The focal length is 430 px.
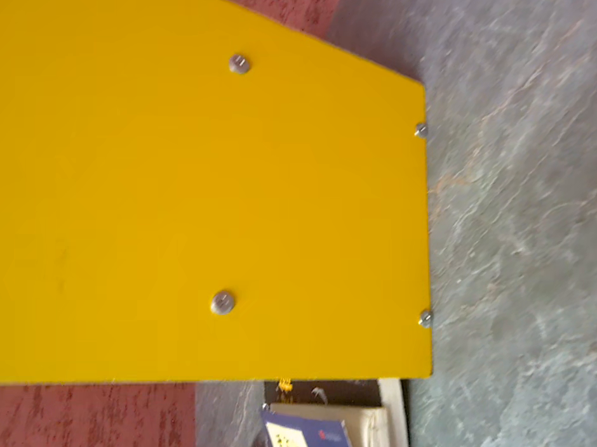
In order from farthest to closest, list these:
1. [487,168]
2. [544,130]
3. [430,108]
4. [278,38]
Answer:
[430,108]
[278,38]
[487,168]
[544,130]

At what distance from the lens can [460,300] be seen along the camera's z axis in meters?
0.25

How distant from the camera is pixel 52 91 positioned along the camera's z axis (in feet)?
0.71

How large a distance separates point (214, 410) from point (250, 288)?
60.3cm

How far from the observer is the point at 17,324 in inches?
7.36

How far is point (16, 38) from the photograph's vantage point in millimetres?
217

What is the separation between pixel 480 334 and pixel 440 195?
94 mm

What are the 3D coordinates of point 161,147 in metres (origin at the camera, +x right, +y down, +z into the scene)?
(-0.066, -0.034, 0.230)

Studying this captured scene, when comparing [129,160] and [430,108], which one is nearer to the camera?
[129,160]

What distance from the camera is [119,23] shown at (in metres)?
0.24

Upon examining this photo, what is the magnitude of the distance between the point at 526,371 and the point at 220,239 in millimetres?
170

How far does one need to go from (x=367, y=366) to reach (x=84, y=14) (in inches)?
8.83

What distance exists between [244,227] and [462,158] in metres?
0.14

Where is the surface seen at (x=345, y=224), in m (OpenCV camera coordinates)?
(0.030, 0.001, 0.263)

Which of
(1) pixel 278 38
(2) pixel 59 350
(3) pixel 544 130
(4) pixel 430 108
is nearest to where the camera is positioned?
(2) pixel 59 350

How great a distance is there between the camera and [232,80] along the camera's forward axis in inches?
10.08

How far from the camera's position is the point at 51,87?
0.713ft

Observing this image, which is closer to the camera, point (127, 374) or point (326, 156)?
point (127, 374)

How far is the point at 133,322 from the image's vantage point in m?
0.20

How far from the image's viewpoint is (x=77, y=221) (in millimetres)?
206

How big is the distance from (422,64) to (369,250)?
15.3 cm

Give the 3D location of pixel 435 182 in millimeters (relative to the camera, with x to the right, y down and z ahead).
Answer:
(97, -27, 293)

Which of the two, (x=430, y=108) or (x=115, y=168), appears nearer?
(x=115, y=168)
